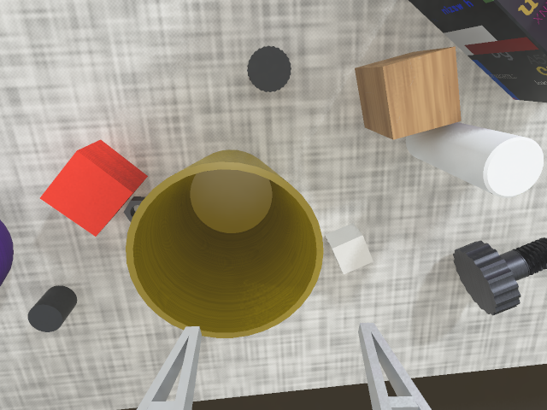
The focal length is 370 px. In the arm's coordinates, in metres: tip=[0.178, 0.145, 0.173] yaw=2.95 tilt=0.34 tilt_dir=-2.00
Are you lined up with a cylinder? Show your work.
Cylinder: at (480, 156)
Spot straight below the gripper: (257, 181)
Gap right in the picture ≈ 0.098 m
Gap up in the picture ≈ 0.028 m
Picture right, in the arm's axes = (cos(yaw), sin(yaw)) = (cos(2.95), sin(2.95)) = (-0.982, 0.190)
Picture up, in the arm's axes = (-sin(yaw), cos(yaw)) = (-0.190, -0.982)
Move = gap right × picture right + gap up × picture up = 0.098 × (-0.982, 0.190) + 0.028 × (-0.190, -0.982) = (-0.102, -0.009) m
Target = tip + move = (0.178, 0.145) + (-0.102, -0.009) = (0.076, 0.136) m
Distance to move = √((-0.102)² + (-0.009)²) = 0.102 m
Lined up (within 0.02 m)? 0.102 ≥ 0.02, so no
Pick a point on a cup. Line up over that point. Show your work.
Cup: at (225, 247)
Spot straight below the gripper: (257, 181)
Gap right in the picture ≈ -0.022 m
Gap up in the picture ≈ -0.037 m
Picture right, in the arm's axes = (cos(yaw), sin(yaw)) = (cos(2.95), sin(2.95)) = (-0.982, 0.190)
Picture up, in the arm's axes = (-sin(yaw), cos(yaw)) = (-0.190, -0.982)
Move = gap right × picture right + gap up × picture up = -0.022 × (-0.982, 0.190) + (-0.037) × (-0.190, -0.982) = (0.029, 0.032) m
Target = tip + move = (0.178, 0.145) + (0.029, 0.032) = (0.207, 0.177) m
Distance to move = √(0.029² + 0.032²) = 0.043 m
Lined up to begin with (within 0.02 m)? 0.043 ≥ 0.02, so no
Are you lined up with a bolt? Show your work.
Bolt: at (495, 274)
Spot straight below the gripper: (257, 181)
Gap right in the picture ≈ 0.146 m
Gap up in the picture ≈ -0.057 m
Picture right, in the arm's axes = (cos(yaw), sin(yaw)) = (cos(2.95), sin(2.95)) = (-0.982, 0.190)
Picture up, in the arm's axes = (-sin(yaw), cos(yaw)) = (-0.190, -0.982)
Move = gap right × picture right + gap up × picture up = 0.146 × (-0.982, 0.190) + (-0.057) × (-0.190, -0.982) = (-0.133, 0.084) m
Target = tip + move = (0.178, 0.145) + (-0.133, 0.084) = (0.045, 0.229) m
Distance to move = √((-0.133)² + 0.084²) = 0.157 m
Lined up (within 0.02 m)? 0.157 ≥ 0.02, so no
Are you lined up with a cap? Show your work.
Cap: at (269, 68)
Spot straight below the gripper: (257, 181)
Gap right in the picture ≈ 0.009 m
Gap up in the picture ≈ 0.068 m
Picture right, in the arm's axes = (cos(yaw), sin(yaw)) = (cos(2.95), sin(2.95)) = (-0.982, 0.190)
Picture up, in the arm's axes = (-sin(yaw), cos(yaw)) = (-0.190, -0.982)
Move = gap right × picture right + gap up × picture up = 0.009 × (-0.982, 0.190) + 0.068 × (-0.190, -0.982) = (-0.022, -0.065) m
Target = tip + move = (0.178, 0.145) + (-0.022, -0.065) = (0.156, 0.080) m
Distance to move = √((-0.022)² + (-0.065)²) = 0.069 m
Lined up (within 0.02 m)? 0.069 ≥ 0.02, so no
